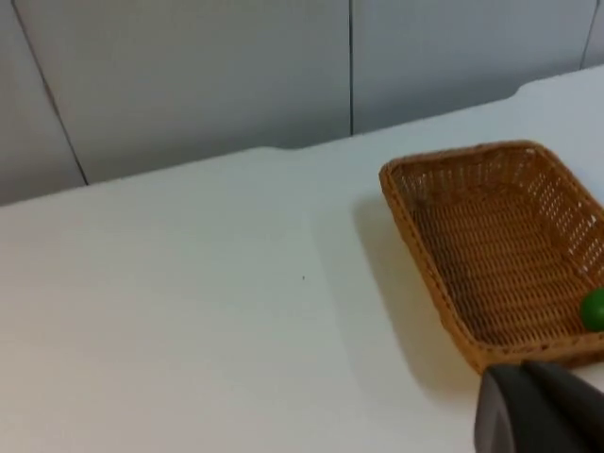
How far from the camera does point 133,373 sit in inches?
21.62

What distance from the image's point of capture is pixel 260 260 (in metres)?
0.66

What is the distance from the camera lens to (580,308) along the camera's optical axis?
53.7 cm

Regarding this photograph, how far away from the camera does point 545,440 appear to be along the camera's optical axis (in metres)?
0.10

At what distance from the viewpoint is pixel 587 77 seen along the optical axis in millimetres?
932

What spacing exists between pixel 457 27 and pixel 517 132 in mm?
176

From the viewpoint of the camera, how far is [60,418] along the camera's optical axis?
51.7 cm

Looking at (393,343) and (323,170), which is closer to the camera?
(393,343)

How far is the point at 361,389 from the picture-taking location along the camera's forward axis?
0.52m

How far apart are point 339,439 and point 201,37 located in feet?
1.71

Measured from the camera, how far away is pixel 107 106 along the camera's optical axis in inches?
29.98

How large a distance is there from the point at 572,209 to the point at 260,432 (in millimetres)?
391

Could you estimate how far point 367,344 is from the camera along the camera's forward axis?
55.5cm

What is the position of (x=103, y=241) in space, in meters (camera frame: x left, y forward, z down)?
(0.244, 0.701, 0.005)

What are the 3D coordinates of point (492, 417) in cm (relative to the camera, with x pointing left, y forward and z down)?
(-3.7, 11.5, 3.6)

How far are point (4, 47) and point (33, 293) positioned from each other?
0.29 meters

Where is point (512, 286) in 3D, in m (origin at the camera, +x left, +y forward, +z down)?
(-0.209, 0.587, 0.050)

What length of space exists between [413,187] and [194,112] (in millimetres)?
326

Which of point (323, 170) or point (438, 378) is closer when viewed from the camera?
point (438, 378)

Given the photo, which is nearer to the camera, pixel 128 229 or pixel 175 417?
pixel 175 417

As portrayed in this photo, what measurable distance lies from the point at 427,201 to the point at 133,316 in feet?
1.18
